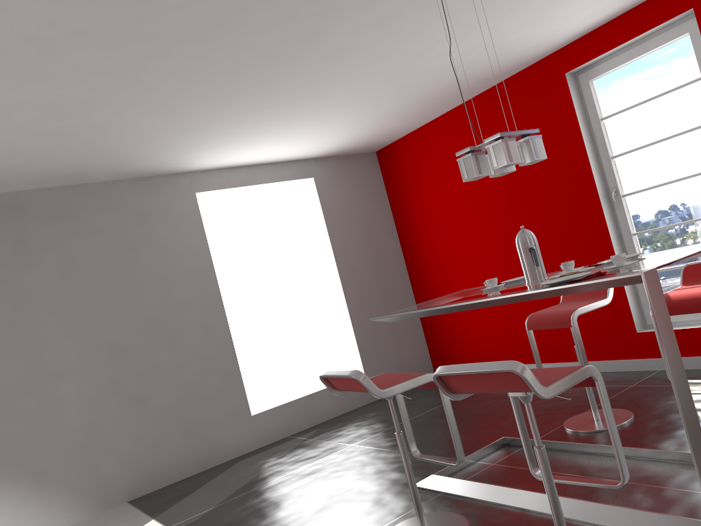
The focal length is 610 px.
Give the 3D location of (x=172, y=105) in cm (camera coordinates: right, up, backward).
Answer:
(-113, 100, -384)

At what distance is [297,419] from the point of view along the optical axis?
5.75 meters

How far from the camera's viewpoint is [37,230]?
4810 millimetres

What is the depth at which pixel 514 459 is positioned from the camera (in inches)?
138

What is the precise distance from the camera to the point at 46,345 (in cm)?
470

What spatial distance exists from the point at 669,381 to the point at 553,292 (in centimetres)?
236

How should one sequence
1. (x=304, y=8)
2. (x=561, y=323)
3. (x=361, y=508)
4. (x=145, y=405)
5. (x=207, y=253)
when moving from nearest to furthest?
1. (x=304, y=8)
2. (x=361, y=508)
3. (x=561, y=323)
4. (x=145, y=405)
5. (x=207, y=253)

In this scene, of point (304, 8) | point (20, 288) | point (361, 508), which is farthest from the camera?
point (20, 288)

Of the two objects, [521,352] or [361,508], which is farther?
[521,352]

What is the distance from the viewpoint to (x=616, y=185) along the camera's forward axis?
186 inches

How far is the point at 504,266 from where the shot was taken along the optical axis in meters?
5.65

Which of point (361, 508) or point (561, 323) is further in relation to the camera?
point (561, 323)

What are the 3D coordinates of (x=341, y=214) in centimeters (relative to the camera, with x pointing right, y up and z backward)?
(-10, 51, -644)

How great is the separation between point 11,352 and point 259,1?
3.34 meters

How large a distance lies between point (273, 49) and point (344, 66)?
0.67 meters

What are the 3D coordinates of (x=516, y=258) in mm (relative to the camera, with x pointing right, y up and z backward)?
(1511, 40, -5524)

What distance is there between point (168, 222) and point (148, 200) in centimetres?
25

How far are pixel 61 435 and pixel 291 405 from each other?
6.53 feet

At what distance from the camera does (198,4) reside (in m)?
2.71

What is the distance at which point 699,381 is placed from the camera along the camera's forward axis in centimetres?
308

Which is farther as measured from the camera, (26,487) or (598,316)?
(598,316)

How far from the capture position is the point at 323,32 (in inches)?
132

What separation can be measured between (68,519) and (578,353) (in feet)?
12.8
